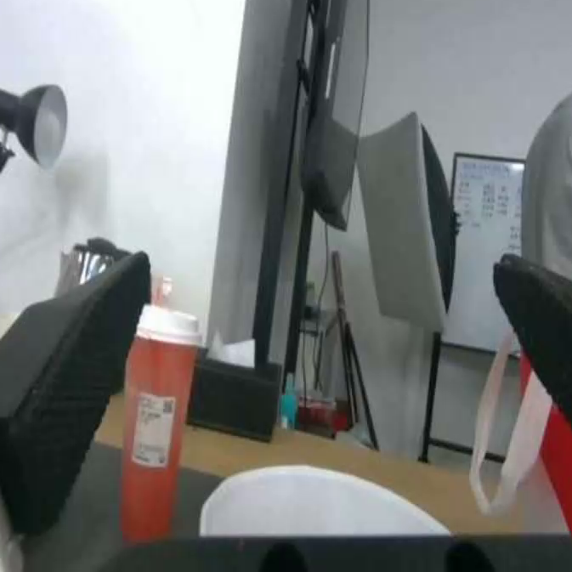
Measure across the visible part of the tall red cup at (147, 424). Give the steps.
Actual span ≈ 6.0 cm
Edges: (126, 421), (181, 429)
Apparent span = √((181 − 126)² + (429 − 421)²) = 56 px
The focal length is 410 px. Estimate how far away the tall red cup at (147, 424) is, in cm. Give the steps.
Depth = focal length × actual span ÷ apparent span = 410 × 6.0 ÷ 56 = 43.9 cm
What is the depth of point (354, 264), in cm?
345.4
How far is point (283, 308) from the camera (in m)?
1.540
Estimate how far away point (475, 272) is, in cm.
282.0
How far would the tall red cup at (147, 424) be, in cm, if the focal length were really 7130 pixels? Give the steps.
Depth = focal length × actual span ÷ apparent span = 7130 × 6.0 ÷ 56 = 763.9 cm
